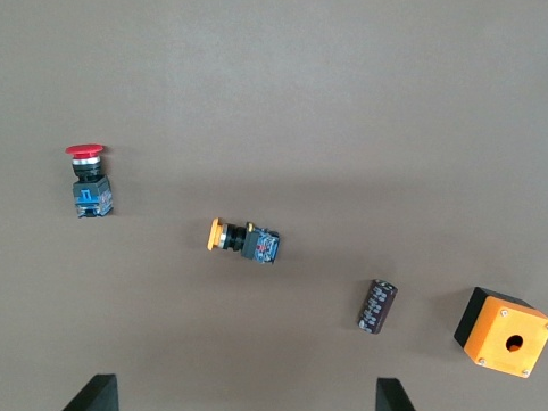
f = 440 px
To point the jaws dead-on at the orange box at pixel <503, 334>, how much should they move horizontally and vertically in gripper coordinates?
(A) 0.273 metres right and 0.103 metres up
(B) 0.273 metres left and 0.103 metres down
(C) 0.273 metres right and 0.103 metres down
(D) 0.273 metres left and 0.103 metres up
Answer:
(C)
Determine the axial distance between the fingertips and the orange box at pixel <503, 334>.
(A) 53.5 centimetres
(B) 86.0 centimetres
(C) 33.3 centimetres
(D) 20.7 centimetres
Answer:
(C)
